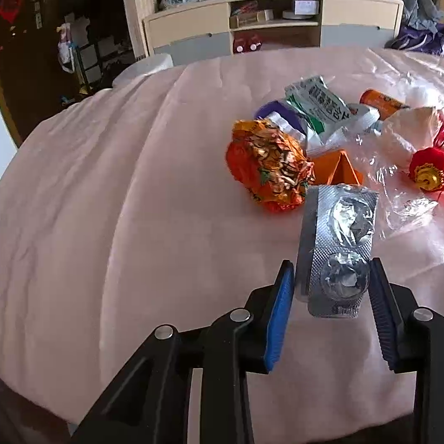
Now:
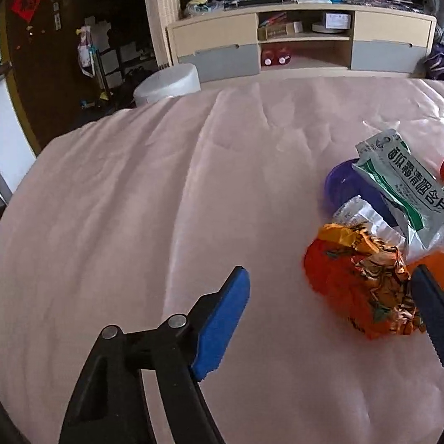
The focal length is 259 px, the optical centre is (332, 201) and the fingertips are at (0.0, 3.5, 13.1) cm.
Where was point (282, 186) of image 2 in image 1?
[224, 123]
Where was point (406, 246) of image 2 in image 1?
[306, 142]
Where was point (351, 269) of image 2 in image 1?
[246, 146]
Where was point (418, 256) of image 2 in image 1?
[316, 150]
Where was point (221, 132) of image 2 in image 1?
[184, 93]
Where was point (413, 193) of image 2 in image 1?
[323, 113]
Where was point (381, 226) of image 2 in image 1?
[287, 128]
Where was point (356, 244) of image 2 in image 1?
[253, 129]
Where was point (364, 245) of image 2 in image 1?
[258, 128]
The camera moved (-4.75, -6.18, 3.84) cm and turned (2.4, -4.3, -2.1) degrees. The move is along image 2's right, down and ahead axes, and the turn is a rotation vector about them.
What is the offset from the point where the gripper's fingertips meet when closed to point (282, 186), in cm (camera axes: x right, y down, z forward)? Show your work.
Same point in image 1: (224, 123)
Lens distortion: too large to triangulate
Depth ≈ 21.1 cm
Right of the camera = (x - centre x) · depth / focal length = (282 - 332) · 21.1 / 259 = -4.1 cm
Down from the camera = (y - centre y) · depth / focal length = (186 - 201) · 21.1 / 259 = -1.2 cm
From the fingertips = (right, down, depth) - fingertips = (-4.1, -1.2, 21.1) - (0.0, 3.5, 13.1) = (-4.1, -4.7, 8.0) cm
Between the fingers? no
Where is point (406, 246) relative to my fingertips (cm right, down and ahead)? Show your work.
Same point in image 1: (306, 142)
Lens distortion: small
Corrected for the turn = (306, 142) rotated by (-2.4, 4.3, 2.1) degrees = (328, 153)
Parallax in y = 153 - 246 = -93 px
Pixels from centre = 153 - 201 = -48 px
Depth = (focal length · move down - pixels from centre · move ahead) / parallax = (259 · (-6.18) - (-48) · 3.84) / (-93) = (-1600.62 - (-184.32)) / (-93) = -1416.3 / (-93) = 15.2 cm
Right of the camera ≈ 4.6 cm
Down from the camera ≈ 2.7 cm
From the fingertips = (right, down, depth) - fingertips = (4.6, 2.7, 15.2) - (0.0, 3.5, 13.1) = (4.6, -0.8, 2.1) cm
Between the fingers? no
